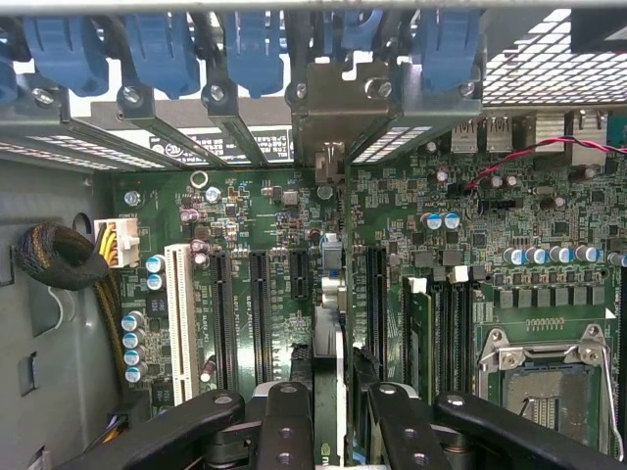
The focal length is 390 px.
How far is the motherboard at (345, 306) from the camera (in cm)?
21.2
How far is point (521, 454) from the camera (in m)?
0.081
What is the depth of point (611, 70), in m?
0.126
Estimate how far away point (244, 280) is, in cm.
20.5
